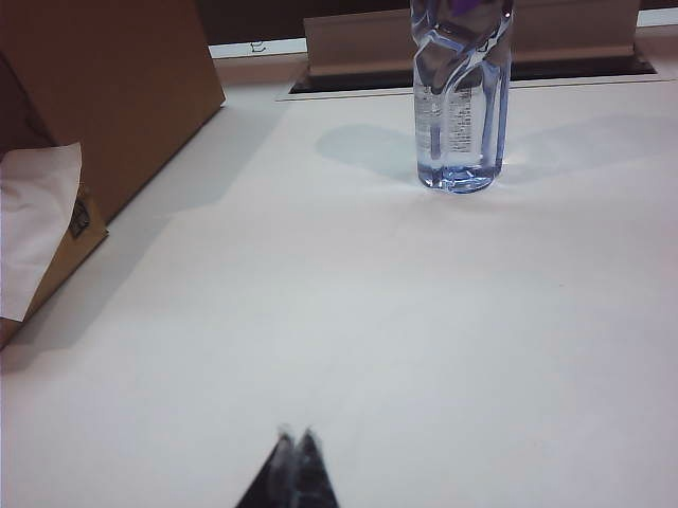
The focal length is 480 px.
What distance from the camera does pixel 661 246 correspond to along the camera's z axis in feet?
0.923

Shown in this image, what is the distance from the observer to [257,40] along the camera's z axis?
2.119 ft

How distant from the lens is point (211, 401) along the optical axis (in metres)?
0.239

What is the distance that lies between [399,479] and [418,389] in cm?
4.4

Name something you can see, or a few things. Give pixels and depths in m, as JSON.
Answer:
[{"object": "bottle", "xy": [458, 95], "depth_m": 0.307}, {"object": "box", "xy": [107, 95], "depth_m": 0.373}]

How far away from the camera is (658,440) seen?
19.6cm

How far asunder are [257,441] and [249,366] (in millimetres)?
44

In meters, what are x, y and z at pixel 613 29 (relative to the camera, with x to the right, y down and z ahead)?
(0.288, -0.239, 0.516)

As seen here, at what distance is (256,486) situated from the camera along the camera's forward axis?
20.1 cm

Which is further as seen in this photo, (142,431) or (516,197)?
(516,197)

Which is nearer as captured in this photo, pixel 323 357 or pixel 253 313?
pixel 323 357

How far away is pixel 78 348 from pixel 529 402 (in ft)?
0.802

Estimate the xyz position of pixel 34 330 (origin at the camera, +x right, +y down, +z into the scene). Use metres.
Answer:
(-0.191, 0.048, 0.297)

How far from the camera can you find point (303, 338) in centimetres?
26.3

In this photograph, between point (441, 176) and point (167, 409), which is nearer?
point (167, 409)

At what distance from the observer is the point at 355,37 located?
1.900 feet

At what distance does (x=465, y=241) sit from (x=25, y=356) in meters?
0.272

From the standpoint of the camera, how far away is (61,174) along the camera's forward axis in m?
0.319
